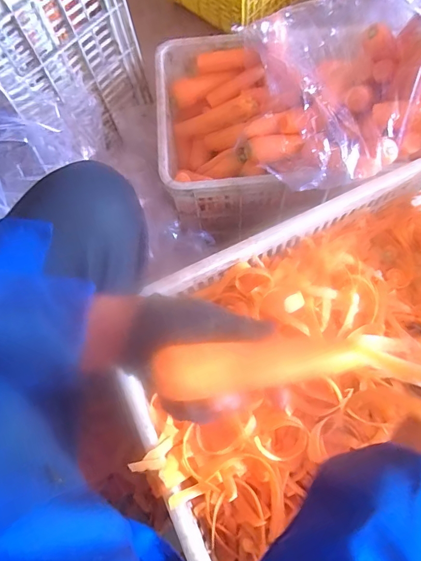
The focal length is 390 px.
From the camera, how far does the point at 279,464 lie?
0.54 m

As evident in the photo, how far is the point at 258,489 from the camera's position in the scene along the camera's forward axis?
21.27 inches

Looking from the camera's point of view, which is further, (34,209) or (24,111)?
(24,111)

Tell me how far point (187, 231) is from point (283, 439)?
45.0cm

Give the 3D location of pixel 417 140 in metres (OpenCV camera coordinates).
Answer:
(0.333, -0.225, 0.611)

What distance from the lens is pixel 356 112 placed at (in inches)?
25.85

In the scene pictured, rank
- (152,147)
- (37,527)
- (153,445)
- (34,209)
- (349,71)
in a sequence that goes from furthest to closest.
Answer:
1. (152,147)
2. (349,71)
3. (153,445)
4. (34,209)
5. (37,527)

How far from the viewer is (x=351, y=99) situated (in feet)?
2.14

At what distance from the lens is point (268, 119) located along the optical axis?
0.70 meters

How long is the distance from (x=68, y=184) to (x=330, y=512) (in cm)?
40.6

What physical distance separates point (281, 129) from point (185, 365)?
1.766 ft

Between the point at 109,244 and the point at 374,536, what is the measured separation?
357mm

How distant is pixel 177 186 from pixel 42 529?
1.770 ft

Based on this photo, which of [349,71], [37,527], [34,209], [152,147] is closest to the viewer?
[37,527]

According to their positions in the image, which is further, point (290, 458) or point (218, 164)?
point (218, 164)

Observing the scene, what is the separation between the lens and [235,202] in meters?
0.75

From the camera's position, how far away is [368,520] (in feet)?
0.86

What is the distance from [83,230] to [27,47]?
1.290 ft

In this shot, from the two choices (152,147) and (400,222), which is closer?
(400,222)

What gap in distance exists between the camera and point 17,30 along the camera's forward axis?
1.987 ft

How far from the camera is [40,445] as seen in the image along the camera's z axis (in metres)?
0.28

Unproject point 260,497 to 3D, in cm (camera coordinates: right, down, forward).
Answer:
(6.9, 29.6, 53.7)

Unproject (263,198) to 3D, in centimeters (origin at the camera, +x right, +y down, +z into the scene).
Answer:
(10.3, -16.0, 75.3)
